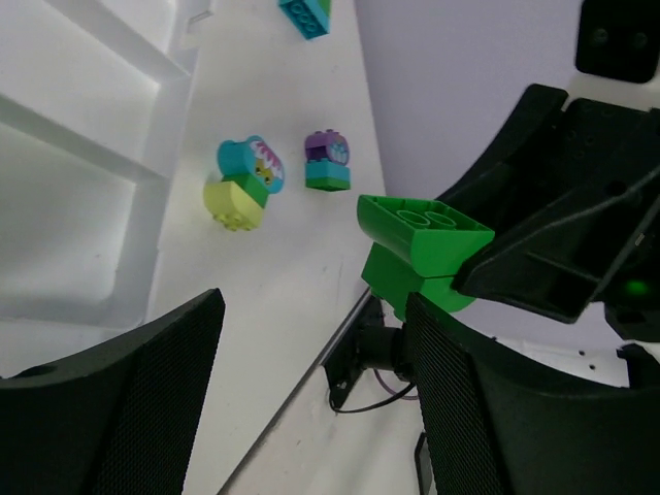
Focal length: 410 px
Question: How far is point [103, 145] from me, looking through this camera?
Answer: Somewhere near 23.5 centimeters.

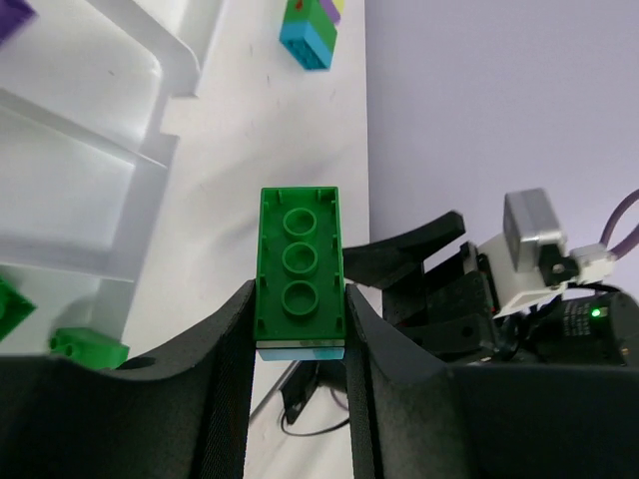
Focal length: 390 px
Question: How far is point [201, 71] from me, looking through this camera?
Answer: Somewhere near 27.0 centimeters.

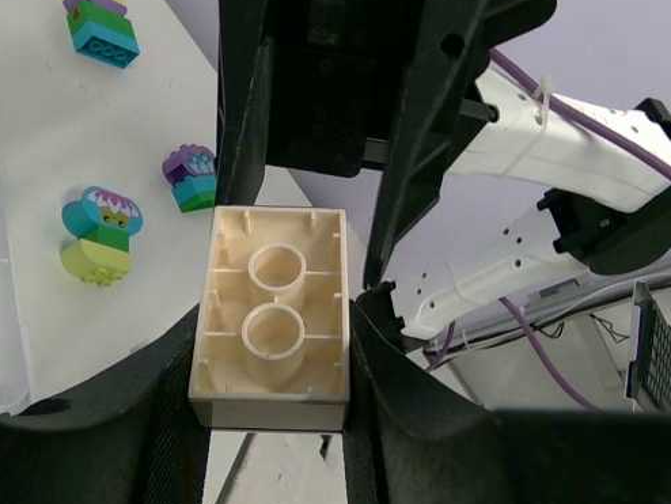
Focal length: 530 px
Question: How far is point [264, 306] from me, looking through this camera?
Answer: Somewhere near 10.8 centimeters.

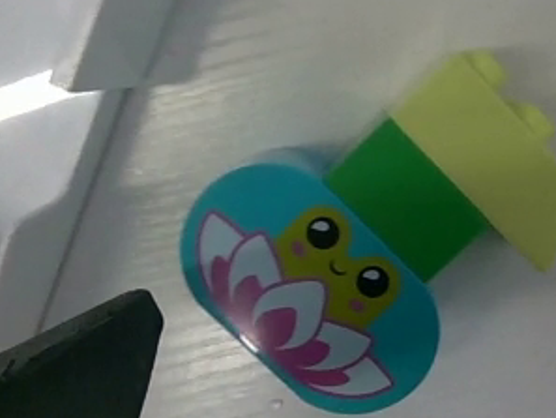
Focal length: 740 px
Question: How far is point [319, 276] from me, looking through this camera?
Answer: Somewhere near 15.9 centimeters.

